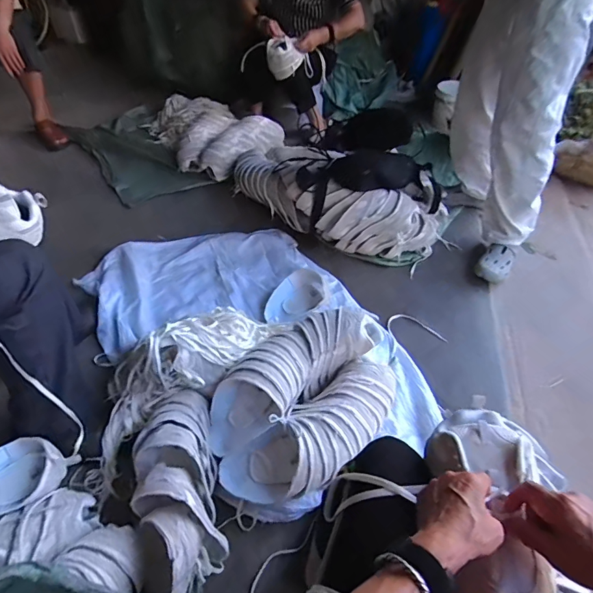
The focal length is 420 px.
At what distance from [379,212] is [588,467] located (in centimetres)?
85.5

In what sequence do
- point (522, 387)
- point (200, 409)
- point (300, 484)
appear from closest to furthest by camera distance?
point (300, 484)
point (200, 409)
point (522, 387)

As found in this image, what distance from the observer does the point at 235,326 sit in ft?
3.44

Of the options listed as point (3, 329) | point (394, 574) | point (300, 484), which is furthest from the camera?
point (300, 484)

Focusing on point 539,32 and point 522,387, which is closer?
point 539,32

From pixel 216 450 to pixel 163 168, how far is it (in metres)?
1.33

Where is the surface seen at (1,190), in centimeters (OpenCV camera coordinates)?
(-58.5, -21.1, 82.2)

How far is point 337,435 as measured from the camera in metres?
0.92

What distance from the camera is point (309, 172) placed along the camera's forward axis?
1321 mm

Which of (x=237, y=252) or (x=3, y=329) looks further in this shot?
(x=237, y=252)

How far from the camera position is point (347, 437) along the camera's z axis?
92.9 cm

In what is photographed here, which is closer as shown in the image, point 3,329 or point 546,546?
point 546,546

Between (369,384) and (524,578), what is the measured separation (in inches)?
22.31

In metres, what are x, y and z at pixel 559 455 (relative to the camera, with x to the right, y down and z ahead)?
(0.654, 0.395, 1.034)

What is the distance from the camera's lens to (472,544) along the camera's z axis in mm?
375

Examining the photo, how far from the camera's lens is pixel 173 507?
81.7 cm

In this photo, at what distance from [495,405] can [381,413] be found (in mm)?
365

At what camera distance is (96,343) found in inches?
48.83

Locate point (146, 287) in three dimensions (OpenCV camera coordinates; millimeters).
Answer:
(-503, -29, 1389)

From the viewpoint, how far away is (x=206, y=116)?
191.7cm

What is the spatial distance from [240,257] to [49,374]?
0.75 metres

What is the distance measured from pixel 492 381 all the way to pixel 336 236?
65.0 centimetres

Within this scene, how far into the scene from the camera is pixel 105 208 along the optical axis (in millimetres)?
1663
